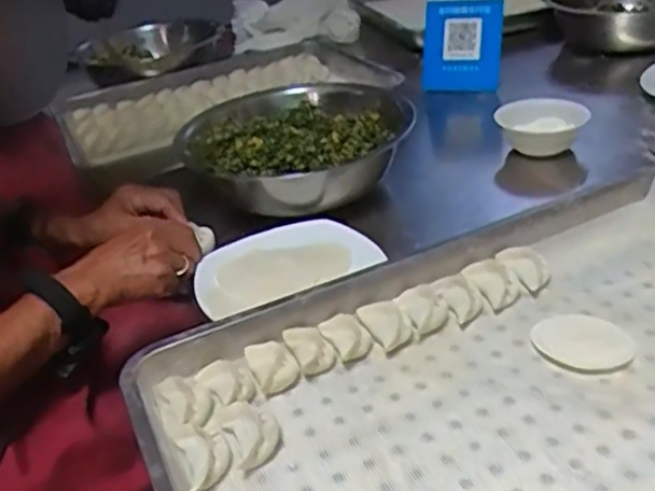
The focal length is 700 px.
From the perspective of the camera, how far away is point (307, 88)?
894 millimetres

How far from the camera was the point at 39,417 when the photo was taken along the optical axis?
638 millimetres

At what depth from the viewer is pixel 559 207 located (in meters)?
0.71

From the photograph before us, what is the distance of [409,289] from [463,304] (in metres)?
0.05

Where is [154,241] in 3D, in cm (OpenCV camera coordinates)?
(-17.2, -0.4, 69.7)

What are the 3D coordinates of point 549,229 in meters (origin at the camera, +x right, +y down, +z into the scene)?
(0.221, -0.016, 0.697)

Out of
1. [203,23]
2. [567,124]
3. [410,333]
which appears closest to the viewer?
[410,333]

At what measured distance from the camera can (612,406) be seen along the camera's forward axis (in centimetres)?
51.8

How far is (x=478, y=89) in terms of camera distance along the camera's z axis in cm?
113.9

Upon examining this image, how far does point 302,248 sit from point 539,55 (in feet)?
2.68

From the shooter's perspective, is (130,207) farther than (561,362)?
Yes

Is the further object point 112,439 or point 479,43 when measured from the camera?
point 479,43

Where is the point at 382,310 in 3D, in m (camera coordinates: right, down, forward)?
(0.048, 0.057, 0.611)

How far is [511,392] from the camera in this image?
541 millimetres

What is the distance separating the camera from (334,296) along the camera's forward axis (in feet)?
2.04

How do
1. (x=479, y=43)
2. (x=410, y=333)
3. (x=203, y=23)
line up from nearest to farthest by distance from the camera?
(x=410, y=333) < (x=479, y=43) < (x=203, y=23)

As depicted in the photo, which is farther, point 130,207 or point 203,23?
point 203,23

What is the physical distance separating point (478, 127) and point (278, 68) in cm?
35.9

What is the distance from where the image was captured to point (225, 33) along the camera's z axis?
1.42 metres

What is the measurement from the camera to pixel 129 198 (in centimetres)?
77.6

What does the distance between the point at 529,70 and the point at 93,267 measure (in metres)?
0.96

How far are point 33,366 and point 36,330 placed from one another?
37 millimetres
